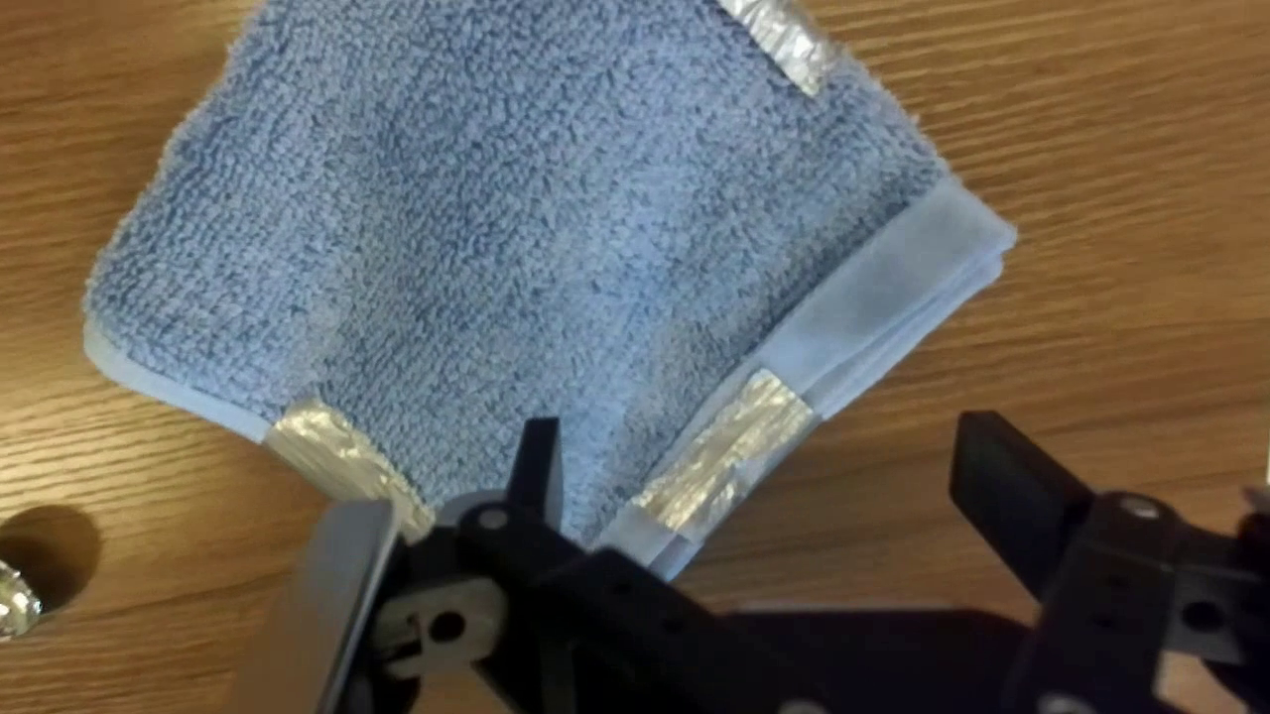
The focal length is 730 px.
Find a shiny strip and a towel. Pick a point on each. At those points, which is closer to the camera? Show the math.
Shiny strip: at (765, 422), depth ≈ 19.5 cm
Towel: at (509, 211), depth ≈ 16.7 cm
Compare the depths: 16.7 < 19.5
Closer to the camera: towel
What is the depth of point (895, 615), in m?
0.095
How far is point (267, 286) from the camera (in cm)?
17.9
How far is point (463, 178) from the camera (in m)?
0.165
